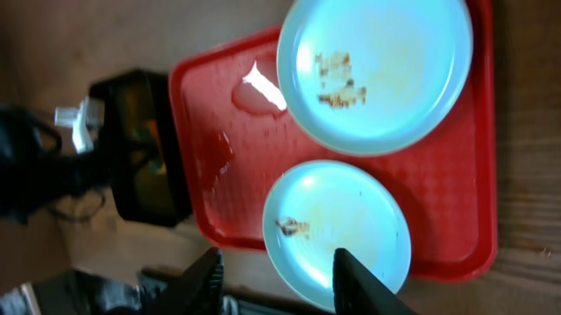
do i go right to grab the red tray at (237,150)? Write 1 for yes and 0 for no.
0
What's the range from the camera to the red tray at (237,150)?
0.418 m
